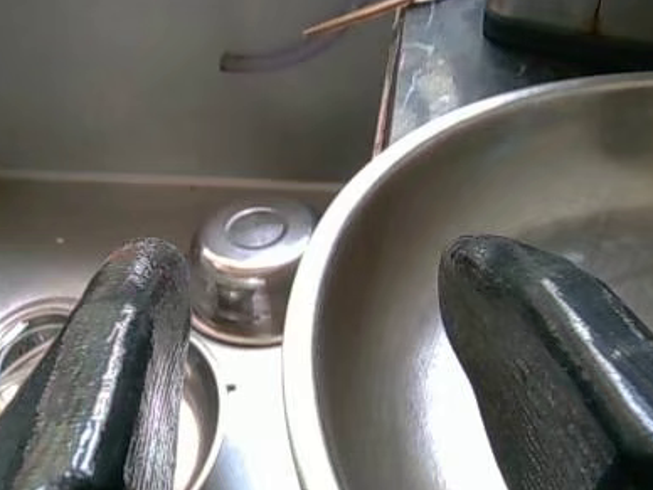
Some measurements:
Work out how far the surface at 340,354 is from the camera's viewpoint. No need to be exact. 15 centimeters.
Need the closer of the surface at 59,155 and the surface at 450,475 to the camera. The surface at 450,475.
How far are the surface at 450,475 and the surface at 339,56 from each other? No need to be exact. 42 centimeters.
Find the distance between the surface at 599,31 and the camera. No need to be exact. 27 centimeters.
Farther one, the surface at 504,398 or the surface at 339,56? The surface at 339,56.
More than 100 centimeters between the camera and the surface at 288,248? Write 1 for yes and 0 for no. 0
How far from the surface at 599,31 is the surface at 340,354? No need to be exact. 19 centimeters.
